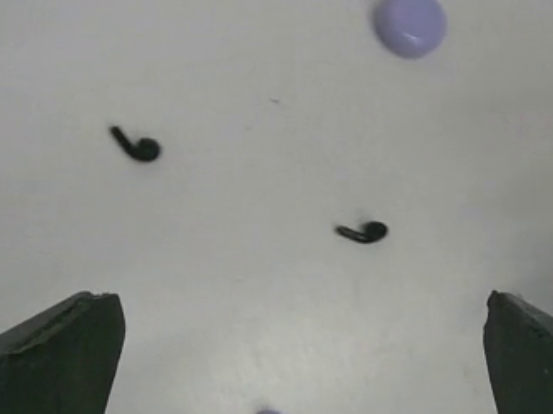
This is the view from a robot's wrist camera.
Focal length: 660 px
Need depth of the point at column 5, row 70 from the camera. Answer: 39.1 centimetres
Can you tell if the point at column 279, row 388 is closer to the camera than the point at column 535, row 321? Answer: no
What's the length of the vector from the point at column 333, row 186 to the point at column 167, row 313? Answer: 13.4 centimetres
